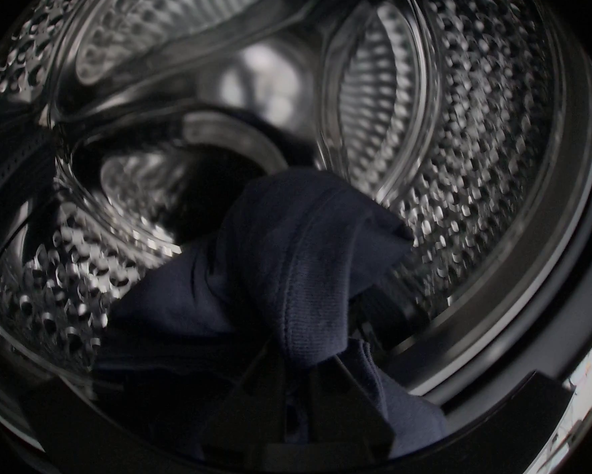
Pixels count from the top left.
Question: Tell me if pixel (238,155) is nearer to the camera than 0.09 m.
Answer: Nope

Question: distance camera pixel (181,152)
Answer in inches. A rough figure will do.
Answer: Looks like 6 in.

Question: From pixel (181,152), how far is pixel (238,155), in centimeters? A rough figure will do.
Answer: It comes to 6 cm.

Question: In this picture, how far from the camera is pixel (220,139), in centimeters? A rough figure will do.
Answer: The depth is 14 cm.

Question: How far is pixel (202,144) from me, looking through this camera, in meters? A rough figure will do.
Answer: Somewhere near 0.14 m.

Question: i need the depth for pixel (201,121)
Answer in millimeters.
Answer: It's 126 mm away.

